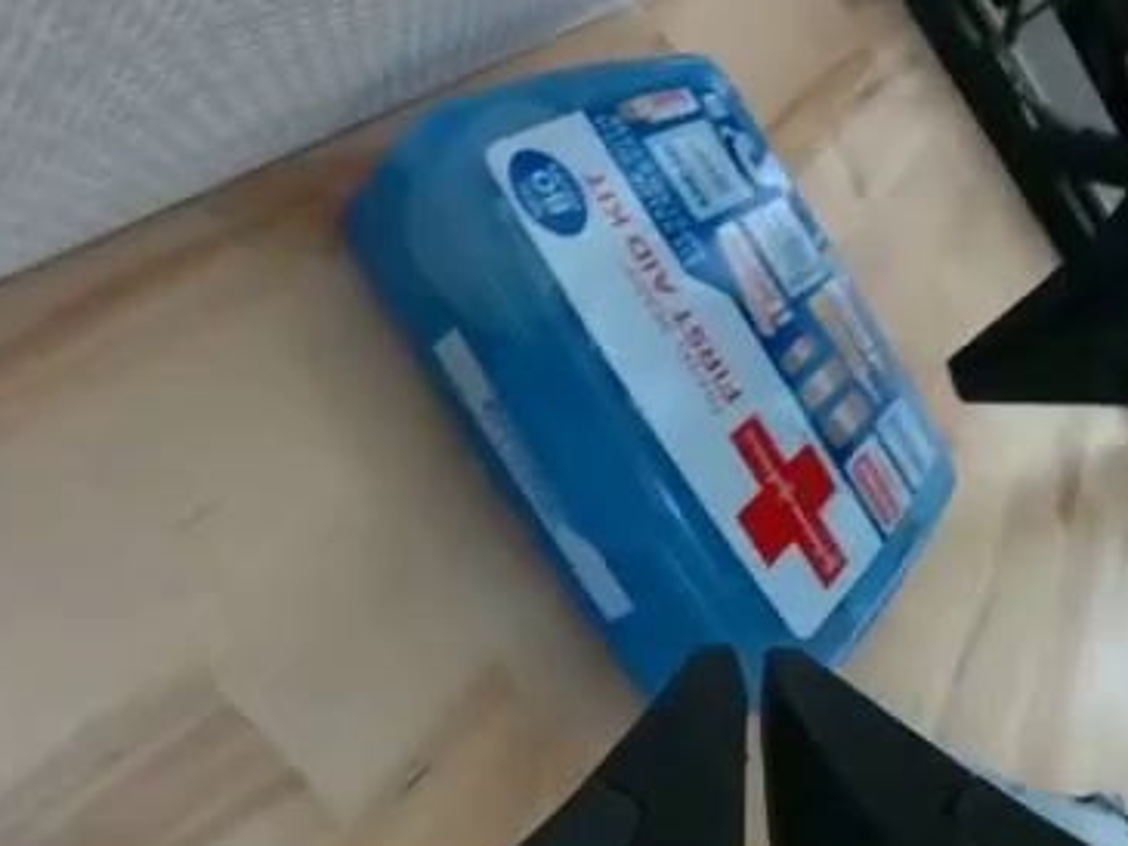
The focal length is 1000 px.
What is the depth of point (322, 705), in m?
0.183
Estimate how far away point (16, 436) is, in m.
0.161
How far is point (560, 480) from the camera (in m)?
0.219
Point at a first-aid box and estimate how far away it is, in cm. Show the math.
Position in the image: (610, 279)
Edge pixels: (494, 93), (846, 649)
Apparent span = sqrt((846 - 494)^2 + (649 - 93)^2) = 658 px
Actual span: about 14.8 cm
Depth = focal length * actual span / apparent span = 1000 * 14.8 / 658 = 22.5 cm
